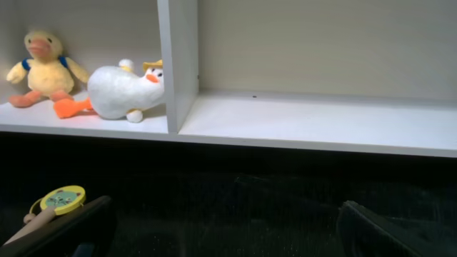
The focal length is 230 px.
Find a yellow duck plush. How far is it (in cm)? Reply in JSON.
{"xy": [48, 67], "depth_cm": 37.8}
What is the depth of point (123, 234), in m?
0.28
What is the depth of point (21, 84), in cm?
38.3
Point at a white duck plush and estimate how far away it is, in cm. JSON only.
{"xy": [124, 93], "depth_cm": 31.1}
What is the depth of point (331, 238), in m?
0.28
